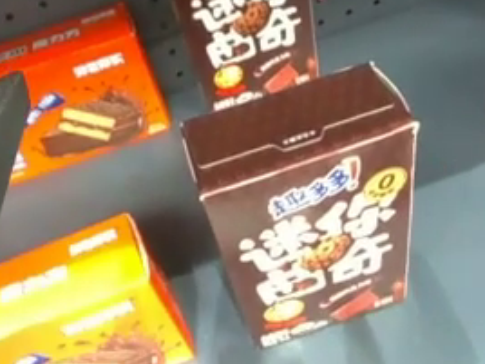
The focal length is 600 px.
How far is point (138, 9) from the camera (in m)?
0.441
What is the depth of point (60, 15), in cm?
42.5
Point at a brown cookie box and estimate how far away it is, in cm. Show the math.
Location: (306, 210)
Opposite edges: (215, 238), (413, 173)
Span in pixels = √((413 - 215)² + (238 - 173)²) = 208 px
Real span ≈ 8.9 cm
Depth = focal length × real span / span in pixels = 600 × 8.9 / 208 = 25.7 cm
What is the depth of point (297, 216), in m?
0.251
